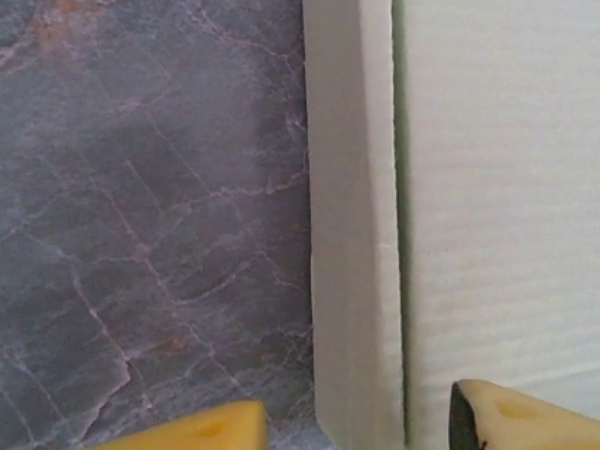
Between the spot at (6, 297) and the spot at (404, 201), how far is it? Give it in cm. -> 8.1 centimetres.
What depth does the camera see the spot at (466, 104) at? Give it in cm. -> 10.4 centimetres.
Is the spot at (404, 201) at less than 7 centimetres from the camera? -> No.
